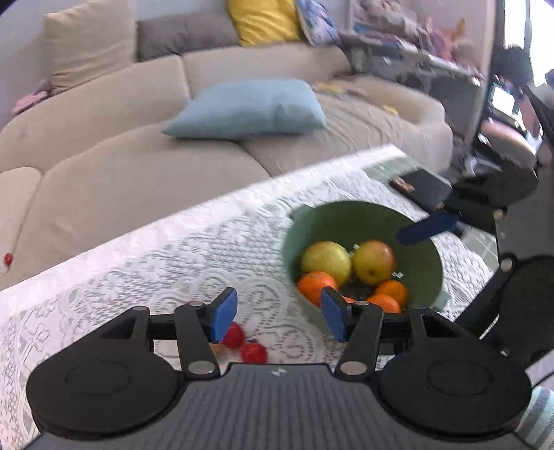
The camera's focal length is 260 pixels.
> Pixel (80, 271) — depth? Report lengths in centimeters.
35.3 cm
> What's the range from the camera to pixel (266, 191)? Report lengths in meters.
0.510 m
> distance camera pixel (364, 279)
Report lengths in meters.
0.315 m
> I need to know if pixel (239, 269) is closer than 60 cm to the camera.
Yes
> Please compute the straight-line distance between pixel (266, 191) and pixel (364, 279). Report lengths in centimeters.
27.5 cm
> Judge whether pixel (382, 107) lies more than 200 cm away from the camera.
No
